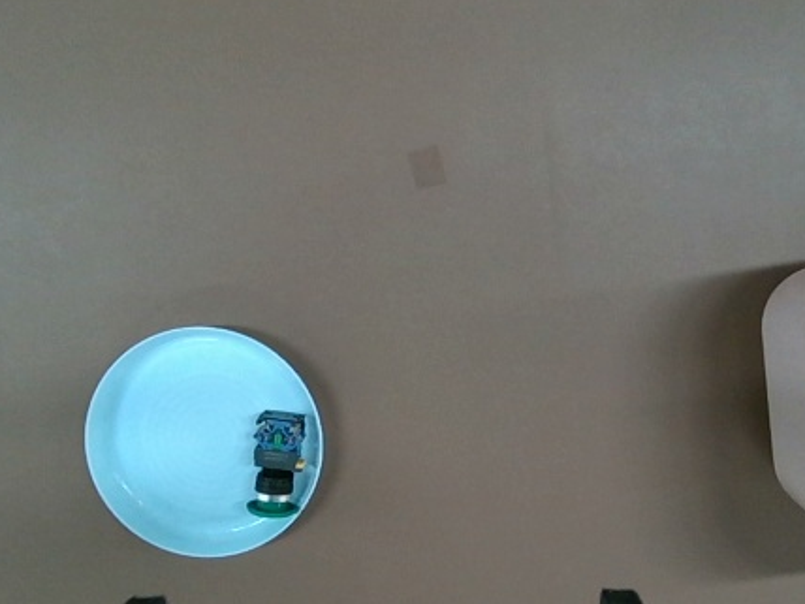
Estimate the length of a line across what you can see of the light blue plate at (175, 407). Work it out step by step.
True size ≈ 18.2 cm
Opposite edges: (204, 328), (204, 556)
Size in pixels = 556 - 328 = 228 px
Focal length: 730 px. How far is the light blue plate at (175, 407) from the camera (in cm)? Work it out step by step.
Depth = focal length × true size / size in pixels = 730 × 18.2 / 228 = 58.3 cm
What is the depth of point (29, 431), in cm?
58.3
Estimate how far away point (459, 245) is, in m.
0.564
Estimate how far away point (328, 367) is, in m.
0.576
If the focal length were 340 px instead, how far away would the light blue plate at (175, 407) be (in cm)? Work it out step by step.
Depth = focal length × true size / size in pixels = 340 × 18.2 / 228 = 27.1 cm
